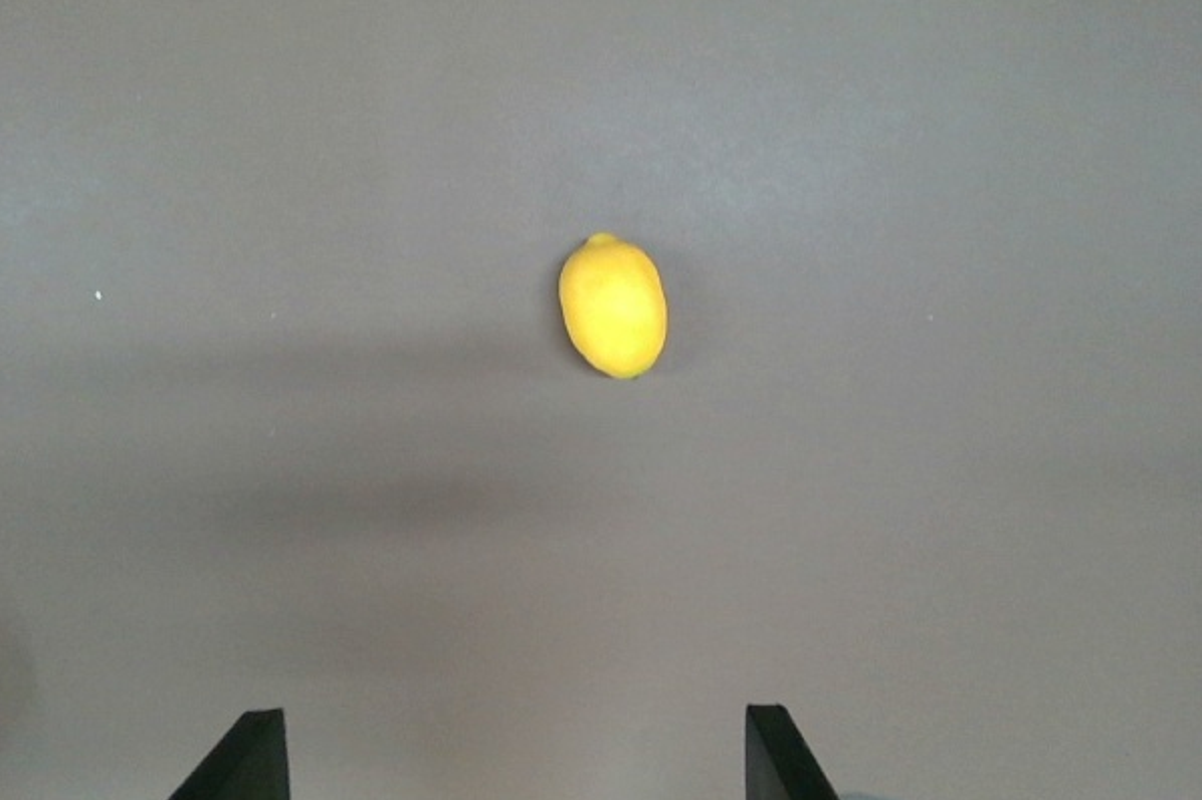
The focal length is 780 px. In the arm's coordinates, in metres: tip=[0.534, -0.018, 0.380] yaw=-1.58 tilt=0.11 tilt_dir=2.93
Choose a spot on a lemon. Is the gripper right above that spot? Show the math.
Lemon: pixel (610, 284)
Spot straight below the gripper: (558, 401)
Error right in the picture ≈ 0.034 m
Error up in the picture ≈ 0.079 m
Picture right, in the arm's axes = (cos(yaw), sin(yaw)) = (cos(-1.58), sin(-1.58)) = (-0.009, -1.000)
Picture up, in the arm's axes = (-sin(yaw), cos(yaw)) = (1.000, -0.009)
Move = error right × picture right + error up × picture up = 0.034 × (-0.009, -1.000) + 0.079 × (1.000, -0.009) = (0.079, -0.035) m
Target = tip + move = (0.534, -0.018) + (0.079, -0.035) = (0.613, -0.053) m
Distance to move = √(0.079² + (-0.035)²) = 0.086 m
Lined up (within 0.02 m)? 0.086 ≥ 0.02, so no
